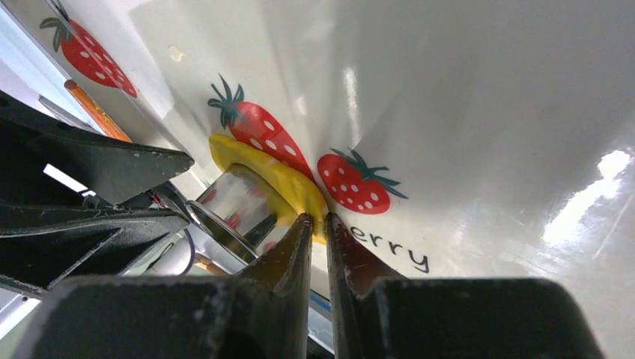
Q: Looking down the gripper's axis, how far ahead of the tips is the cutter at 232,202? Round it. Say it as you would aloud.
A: one centimetre
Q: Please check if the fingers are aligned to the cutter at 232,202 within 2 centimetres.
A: no
